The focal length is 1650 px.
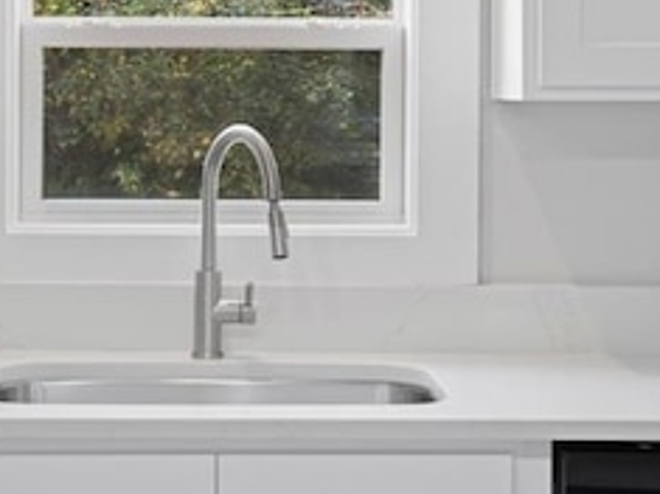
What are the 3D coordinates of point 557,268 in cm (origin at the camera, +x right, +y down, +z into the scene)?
(40, 4, 299)

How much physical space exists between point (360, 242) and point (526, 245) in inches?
11.7

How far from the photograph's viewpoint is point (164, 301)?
294 centimetres

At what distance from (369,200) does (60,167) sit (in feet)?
1.86

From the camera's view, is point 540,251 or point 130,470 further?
point 540,251

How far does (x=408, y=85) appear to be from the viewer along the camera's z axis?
297 cm

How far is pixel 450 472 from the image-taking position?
7.73 feet

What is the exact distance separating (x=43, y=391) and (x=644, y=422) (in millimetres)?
1033

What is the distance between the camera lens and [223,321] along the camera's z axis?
2.84m

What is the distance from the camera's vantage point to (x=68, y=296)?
2.92 meters

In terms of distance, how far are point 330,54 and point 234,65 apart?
0.58 ft

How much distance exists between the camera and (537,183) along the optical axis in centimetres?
298

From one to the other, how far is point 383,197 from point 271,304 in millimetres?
289

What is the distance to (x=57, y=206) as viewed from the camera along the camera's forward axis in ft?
9.82

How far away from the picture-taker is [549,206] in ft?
9.78

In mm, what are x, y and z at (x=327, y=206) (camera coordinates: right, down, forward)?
(-6, -74, 3013)

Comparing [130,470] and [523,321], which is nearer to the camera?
[130,470]

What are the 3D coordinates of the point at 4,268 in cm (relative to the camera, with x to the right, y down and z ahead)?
(-58, 4, 292)

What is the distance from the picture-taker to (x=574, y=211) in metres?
2.98

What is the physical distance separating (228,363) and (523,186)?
62 centimetres

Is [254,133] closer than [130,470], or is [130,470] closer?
[130,470]
